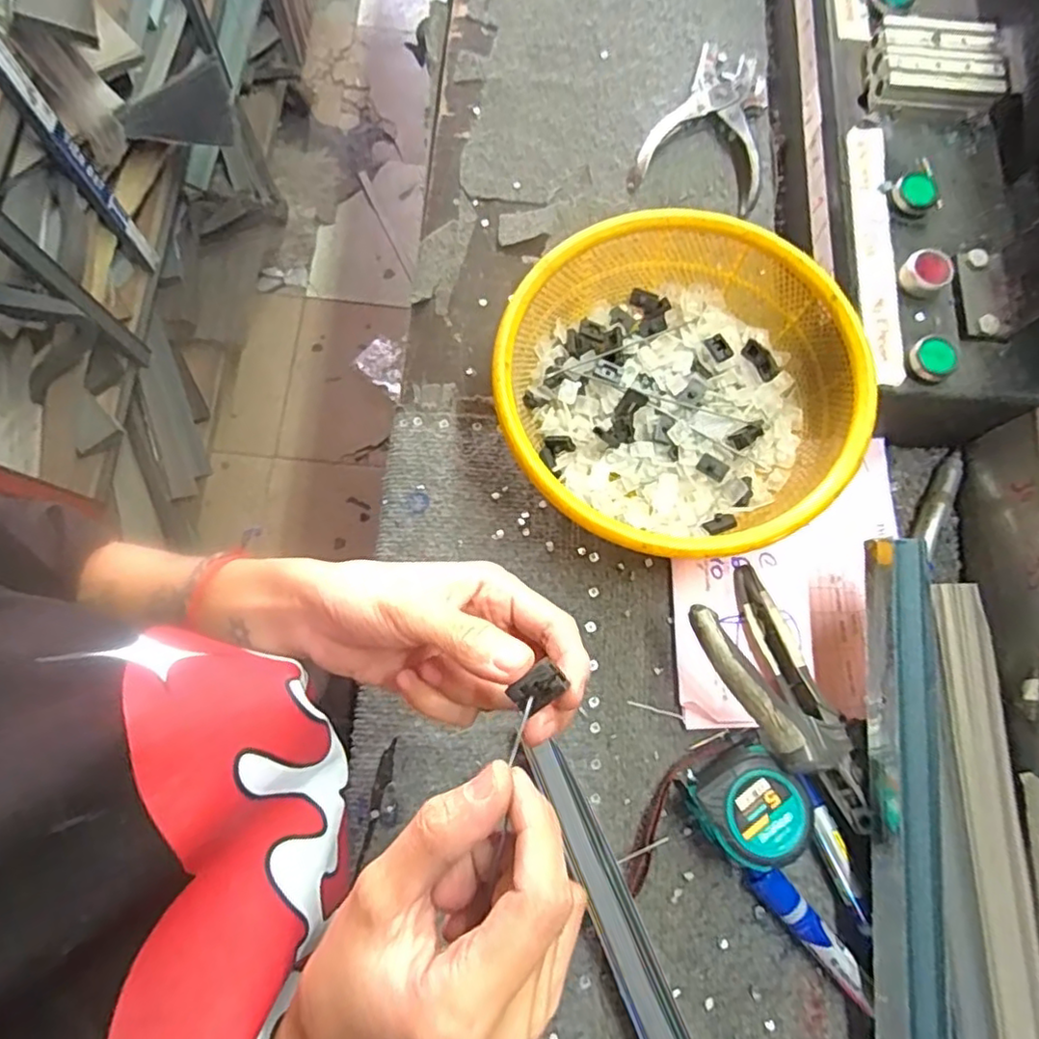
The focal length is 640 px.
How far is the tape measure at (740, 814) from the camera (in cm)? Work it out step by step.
Opposite edges: (702, 766), (797, 860)
Real span across the view ≈ 8.2 cm
Span in pixels = sqrt((797 - 702)^2 + (860 - 766)^2) = 134 px
Depth = focal length * real span / span in pixels = 640 * 8.2 / 134 = 39.2 cm
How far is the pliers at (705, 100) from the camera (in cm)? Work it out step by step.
Opposite edges: (756, 58), (631, 192)
Real span across the view ≈ 15.1 cm
Span in pixels = sqrt((756 - 631)^2 + (192 - 58)^2) = 183 px
Depth = focal length * real span / span in pixels = 640 * 15.1 / 183 = 52.8 cm
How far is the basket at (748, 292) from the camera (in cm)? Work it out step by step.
Opposite edges: (490, 387), (878, 387)
Real span across the view ≈ 26.3 cm
Span in pixels = 878 - 490 = 388 px
Depth = focal length * real span / span in pixels = 640 * 26.3 / 388 = 43.4 cm
